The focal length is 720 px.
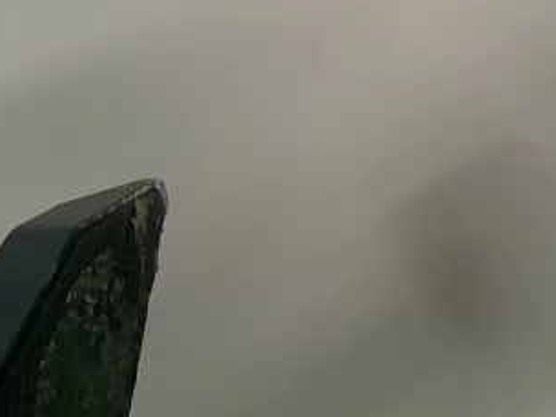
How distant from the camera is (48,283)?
0.069 meters

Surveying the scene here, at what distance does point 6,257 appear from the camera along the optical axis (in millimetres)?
73

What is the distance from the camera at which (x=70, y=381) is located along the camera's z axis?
0.233ft

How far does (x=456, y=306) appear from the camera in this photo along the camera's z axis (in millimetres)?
129

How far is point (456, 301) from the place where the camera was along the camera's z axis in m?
0.130
